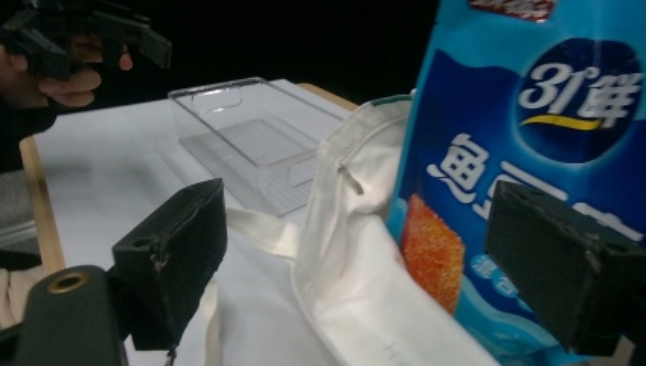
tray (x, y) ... x=252, y=144
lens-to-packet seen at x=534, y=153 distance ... 17.8 cm.
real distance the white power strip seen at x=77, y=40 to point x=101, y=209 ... Not in the image.
